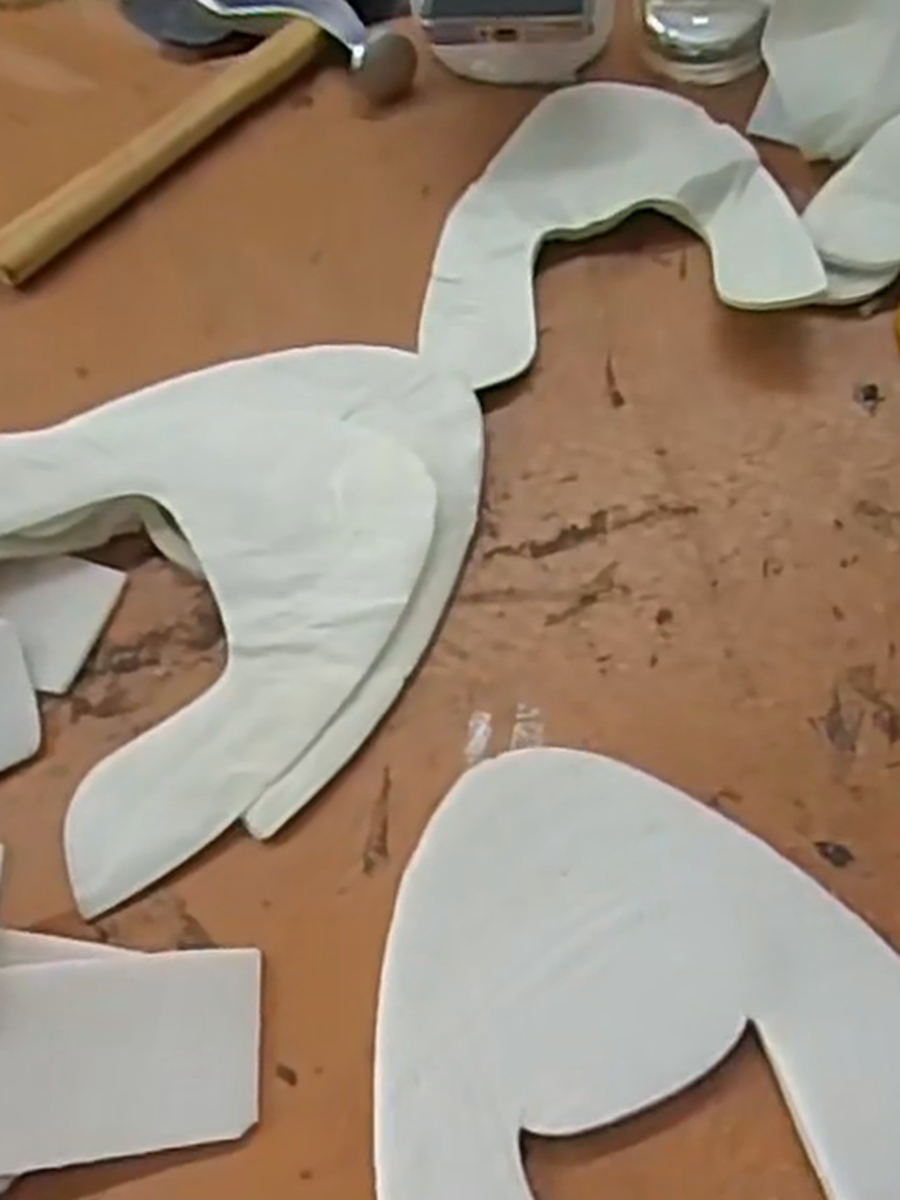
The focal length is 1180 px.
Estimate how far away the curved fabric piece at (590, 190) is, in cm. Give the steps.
Edges: (419, 346), (813, 242)
Physical size: about 17.6 cm
Size in the image = sqrt((813 - 419)^2 + (346 - 242)^2) = 407 px
Distance from the camera = focal length * physical size / size in the image = 1180 * 17.6 / 407 = 51.0 cm
